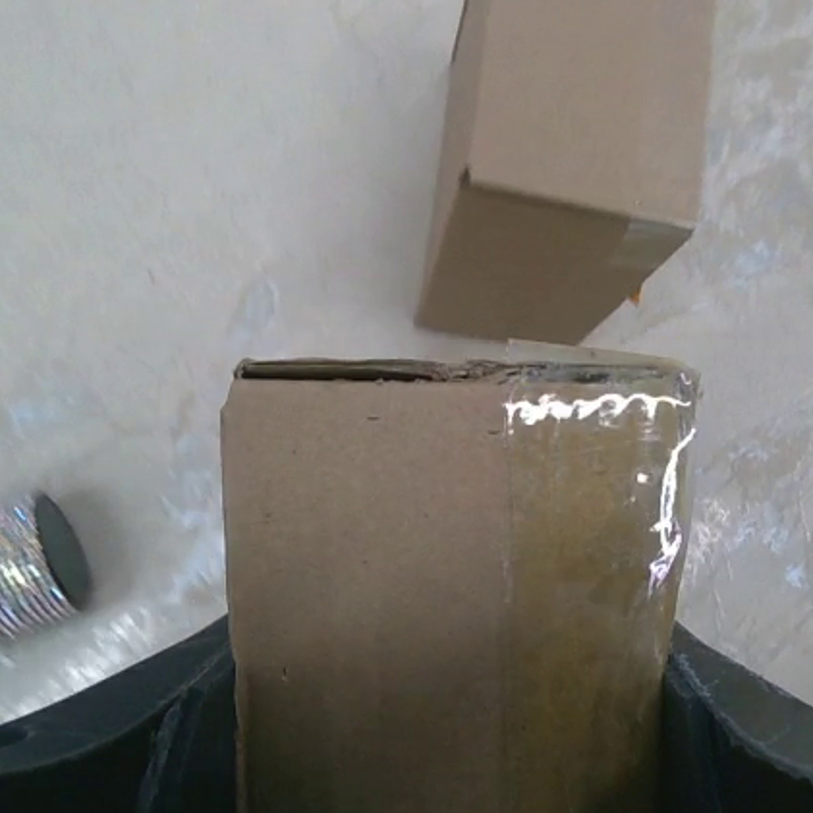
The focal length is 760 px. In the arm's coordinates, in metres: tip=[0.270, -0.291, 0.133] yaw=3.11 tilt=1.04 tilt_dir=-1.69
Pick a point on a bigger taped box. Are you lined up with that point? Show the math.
Bigger taped box: pixel (458, 535)
Going straight down, the gripper lands at: (461, 593)
Gap right in the image ≈ -0.007 m
Gap up in the image ≈ 0.006 m
Image right, in the arm's axes = (cos(yaw), sin(yaw)) = (cos(3.11), sin(3.11)) = (-1.000, 0.032)
Image up, in the arm's axes = (-sin(yaw), cos(yaw)) = (-0.032, -1.000)
Move = gap right × image right + gap up × image up = -0.007 × (-1.000, 0.032) + 0.006 × (-0.032, -1.000) = (0.007, -0.006) m
New position = tip + move = (0.270, -0.291) + (0.007, -0.006) = (0.277, -0.297) m
Length of the move = √(0.007² + (-0.006)²) = 0.009 m
Lined up (within 0.02 m)? 0.009 < 0.02, so yes
